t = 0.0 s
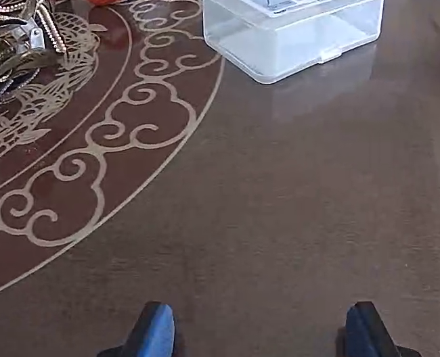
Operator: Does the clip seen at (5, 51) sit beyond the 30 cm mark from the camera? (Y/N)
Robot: N
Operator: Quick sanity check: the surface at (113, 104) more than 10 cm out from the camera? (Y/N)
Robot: Y
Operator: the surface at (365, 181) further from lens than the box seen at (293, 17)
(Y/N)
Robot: N
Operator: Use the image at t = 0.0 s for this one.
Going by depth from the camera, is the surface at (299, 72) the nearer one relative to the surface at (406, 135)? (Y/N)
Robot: N
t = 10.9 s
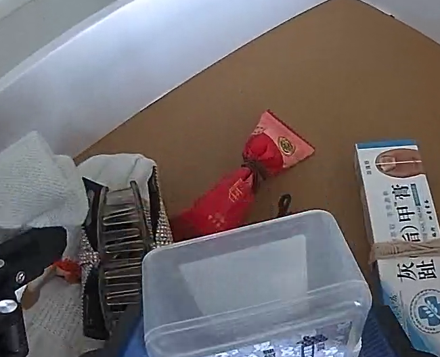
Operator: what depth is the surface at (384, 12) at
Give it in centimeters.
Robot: 32.8 cm
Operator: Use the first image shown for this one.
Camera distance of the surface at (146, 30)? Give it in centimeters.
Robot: 24.2 cm
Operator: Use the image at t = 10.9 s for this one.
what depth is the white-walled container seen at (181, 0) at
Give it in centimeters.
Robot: 26.7 cm
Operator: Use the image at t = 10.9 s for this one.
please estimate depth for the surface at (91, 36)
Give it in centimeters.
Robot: 24.5 cm
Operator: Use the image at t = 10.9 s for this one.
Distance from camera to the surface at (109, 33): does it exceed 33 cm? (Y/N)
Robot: N
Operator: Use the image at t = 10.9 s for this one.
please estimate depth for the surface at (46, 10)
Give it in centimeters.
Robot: 154.1 cm
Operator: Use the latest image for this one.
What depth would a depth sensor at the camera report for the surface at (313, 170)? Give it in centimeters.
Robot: 25.4 cm
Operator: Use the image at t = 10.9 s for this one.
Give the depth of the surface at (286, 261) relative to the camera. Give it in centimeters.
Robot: 10.5 cm
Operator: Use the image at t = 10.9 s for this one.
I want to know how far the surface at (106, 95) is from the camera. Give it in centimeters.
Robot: 28.2 cm
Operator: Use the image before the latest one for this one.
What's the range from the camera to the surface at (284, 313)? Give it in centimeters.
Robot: 12.3 cm
